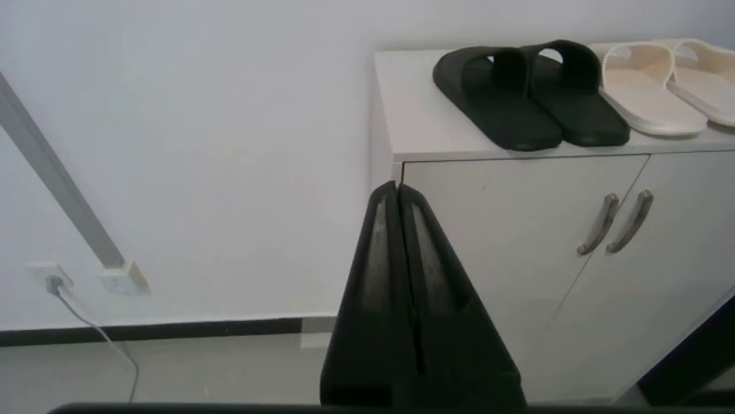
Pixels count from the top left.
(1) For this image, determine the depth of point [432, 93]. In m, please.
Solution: Somewhere near 0.377 meters.
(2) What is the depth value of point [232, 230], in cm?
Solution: 66.8 centimeters from the camera.
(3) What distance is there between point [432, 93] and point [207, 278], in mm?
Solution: Approximately 586 millimeters.
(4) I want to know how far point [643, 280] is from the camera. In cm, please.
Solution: It's about 44.2 centimeters away.
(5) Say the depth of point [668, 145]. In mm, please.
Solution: 316 millimeters, roughly.
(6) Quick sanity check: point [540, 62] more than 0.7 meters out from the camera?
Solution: No.
